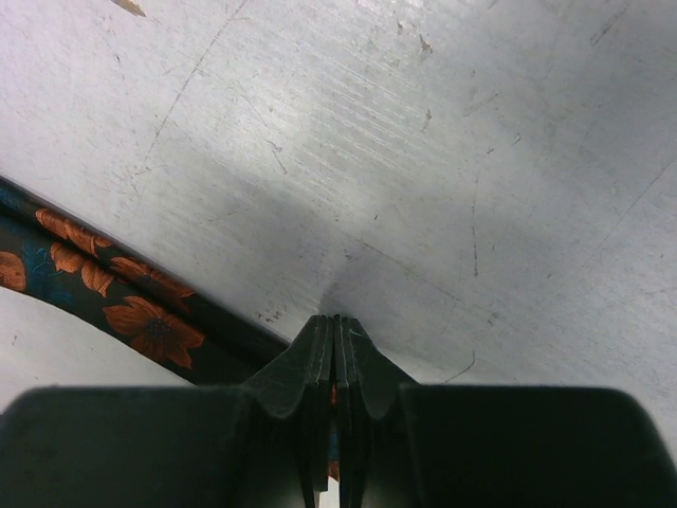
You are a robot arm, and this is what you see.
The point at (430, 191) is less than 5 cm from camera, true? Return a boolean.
false
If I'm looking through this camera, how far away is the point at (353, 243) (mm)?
about 134 mm
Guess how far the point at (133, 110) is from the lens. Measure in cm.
about 14.0 cm
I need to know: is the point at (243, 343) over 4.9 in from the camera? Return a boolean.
true
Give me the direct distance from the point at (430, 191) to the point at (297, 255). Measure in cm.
about 5.1 cm
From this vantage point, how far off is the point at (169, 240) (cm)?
about 16.2 cm
